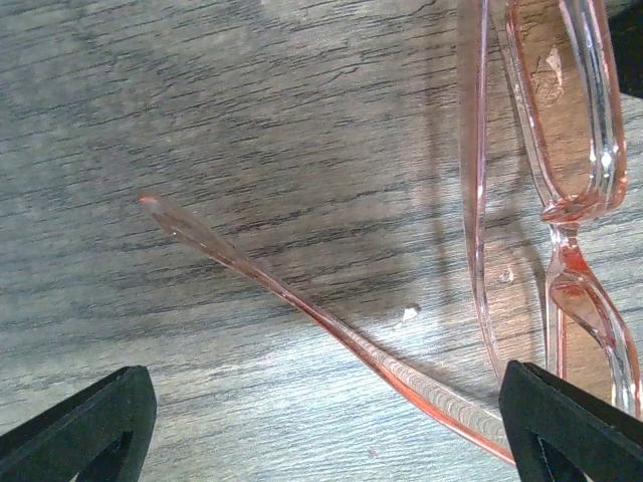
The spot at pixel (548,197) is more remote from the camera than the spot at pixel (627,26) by 30 mm.
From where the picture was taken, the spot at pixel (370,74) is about 107 mm away.
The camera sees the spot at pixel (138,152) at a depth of 105 mm.
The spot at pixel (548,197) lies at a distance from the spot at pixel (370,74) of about 67 mm.
